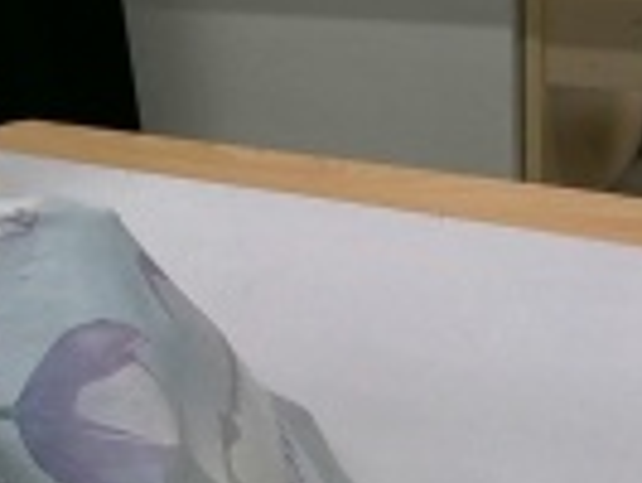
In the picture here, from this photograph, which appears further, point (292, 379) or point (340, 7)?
point (340, 7)

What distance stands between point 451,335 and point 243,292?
0.100 meters

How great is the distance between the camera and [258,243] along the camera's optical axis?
1.652 feet

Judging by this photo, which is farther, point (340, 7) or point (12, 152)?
point (340, 7)

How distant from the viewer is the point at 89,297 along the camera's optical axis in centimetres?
21.1

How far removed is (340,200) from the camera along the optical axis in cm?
58.6

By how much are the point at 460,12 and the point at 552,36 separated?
0.143 metres

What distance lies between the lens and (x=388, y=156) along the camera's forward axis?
178.5 cm

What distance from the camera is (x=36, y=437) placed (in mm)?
196

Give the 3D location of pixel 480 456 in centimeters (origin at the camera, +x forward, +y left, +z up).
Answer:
(33.9, -5.2, -7.0)

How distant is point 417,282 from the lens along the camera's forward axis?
450 mm

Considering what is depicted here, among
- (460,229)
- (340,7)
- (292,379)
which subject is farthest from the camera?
(340,7)

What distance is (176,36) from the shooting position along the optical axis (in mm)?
1863

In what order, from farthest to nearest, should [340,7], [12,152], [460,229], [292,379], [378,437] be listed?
1. [340,7]
2. [12,152]
3. [460,229]
4. [292,379]
5. [378,437]

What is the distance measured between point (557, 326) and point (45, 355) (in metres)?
0.252

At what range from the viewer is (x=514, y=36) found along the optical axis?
1.608 meters

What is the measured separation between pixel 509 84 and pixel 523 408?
1339 mm

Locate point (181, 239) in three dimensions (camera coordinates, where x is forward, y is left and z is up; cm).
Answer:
(51.7, 6.9, 0.1)

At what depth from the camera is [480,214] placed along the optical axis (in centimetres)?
55.0

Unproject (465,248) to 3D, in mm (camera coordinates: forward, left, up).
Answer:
(476, -65, -4)

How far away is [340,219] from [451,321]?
11.3 cm

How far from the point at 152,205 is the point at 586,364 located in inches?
10.41

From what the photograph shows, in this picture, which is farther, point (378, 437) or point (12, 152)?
point (12, 152)
